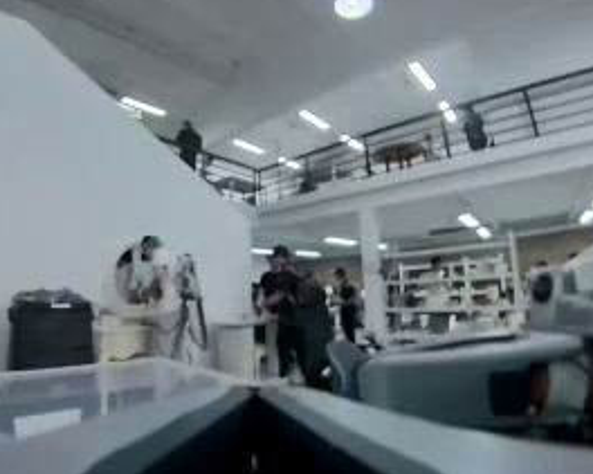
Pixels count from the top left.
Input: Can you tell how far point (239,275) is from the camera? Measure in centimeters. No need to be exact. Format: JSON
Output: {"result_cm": 449}
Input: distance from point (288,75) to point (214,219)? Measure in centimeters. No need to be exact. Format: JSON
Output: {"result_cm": 434}
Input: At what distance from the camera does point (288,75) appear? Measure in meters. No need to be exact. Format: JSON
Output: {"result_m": 6.90}
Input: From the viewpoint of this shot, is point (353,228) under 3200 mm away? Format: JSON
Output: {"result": false}
